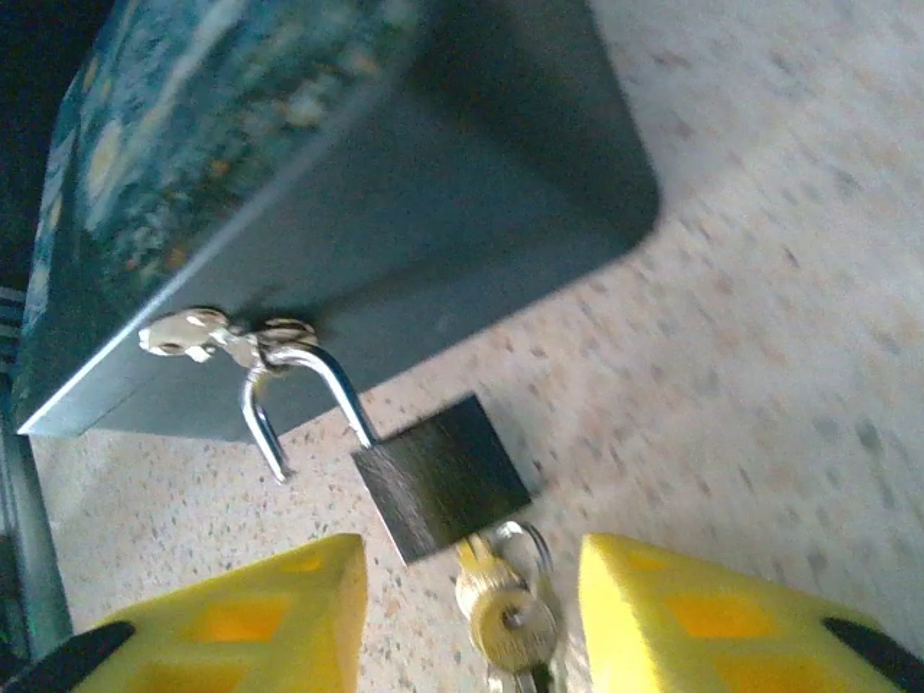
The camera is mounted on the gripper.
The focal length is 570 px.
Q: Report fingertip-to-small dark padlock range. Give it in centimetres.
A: 2.9 cm
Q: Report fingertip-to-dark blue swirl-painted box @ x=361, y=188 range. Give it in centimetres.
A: 6.3 cm
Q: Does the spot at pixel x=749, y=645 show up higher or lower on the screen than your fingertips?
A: lower
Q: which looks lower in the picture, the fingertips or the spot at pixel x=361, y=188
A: the fingertips
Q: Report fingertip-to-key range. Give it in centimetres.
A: 3.6 cm
